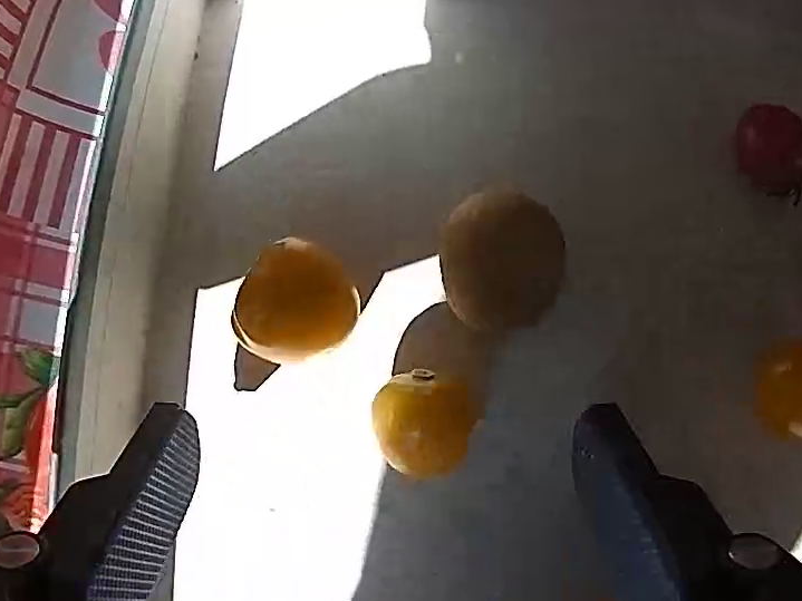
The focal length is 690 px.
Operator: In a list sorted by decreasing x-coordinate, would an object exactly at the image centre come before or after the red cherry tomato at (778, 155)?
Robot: After.
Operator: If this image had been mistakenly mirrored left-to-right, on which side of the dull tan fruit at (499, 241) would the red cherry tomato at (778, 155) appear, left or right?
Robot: Left.
